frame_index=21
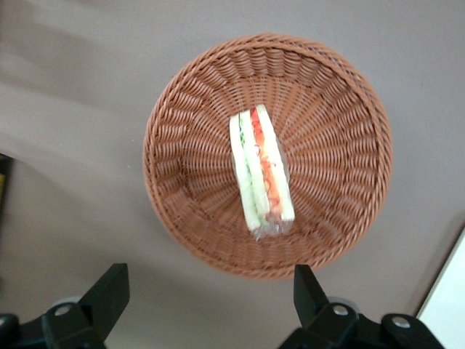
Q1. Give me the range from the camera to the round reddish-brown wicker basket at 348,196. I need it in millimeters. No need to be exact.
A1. Roughly 357 mm.

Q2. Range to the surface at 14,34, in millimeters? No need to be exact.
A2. Roughly 379 mm.

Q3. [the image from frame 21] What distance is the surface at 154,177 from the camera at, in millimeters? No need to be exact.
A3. Roughly 346 mm.

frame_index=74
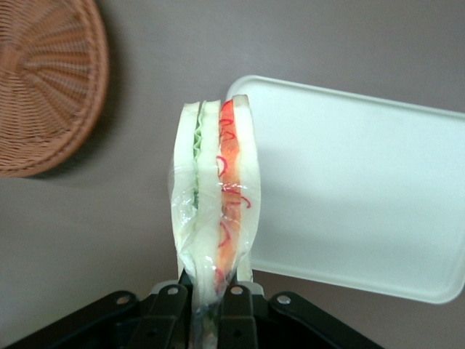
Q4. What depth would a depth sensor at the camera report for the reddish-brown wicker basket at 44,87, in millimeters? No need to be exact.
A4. Roughly 370 mm.

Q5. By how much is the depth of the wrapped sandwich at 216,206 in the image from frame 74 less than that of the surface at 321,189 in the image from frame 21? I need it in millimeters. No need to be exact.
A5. 231 mm.

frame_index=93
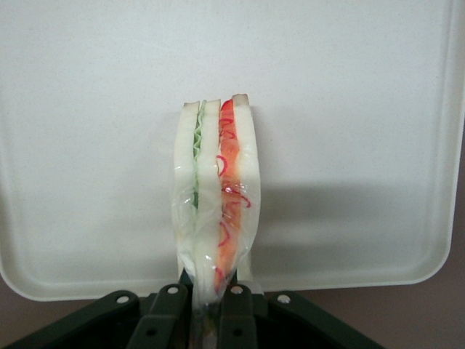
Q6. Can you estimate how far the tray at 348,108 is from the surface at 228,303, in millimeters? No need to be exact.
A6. Roughly 181 mm.

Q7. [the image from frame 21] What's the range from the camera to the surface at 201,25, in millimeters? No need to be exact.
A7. Roughly 358 mm.

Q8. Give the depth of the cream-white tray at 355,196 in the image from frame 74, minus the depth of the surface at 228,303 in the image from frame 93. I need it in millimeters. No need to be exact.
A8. 281 mm.

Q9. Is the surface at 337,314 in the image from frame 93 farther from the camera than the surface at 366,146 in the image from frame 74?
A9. Nope.

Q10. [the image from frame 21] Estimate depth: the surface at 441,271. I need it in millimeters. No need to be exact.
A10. Roughly 395 mm.

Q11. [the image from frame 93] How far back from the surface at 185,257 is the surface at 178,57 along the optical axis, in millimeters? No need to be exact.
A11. Roughly 77 mm.

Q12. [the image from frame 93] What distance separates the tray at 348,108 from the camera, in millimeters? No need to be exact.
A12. Roughly 223 mm.

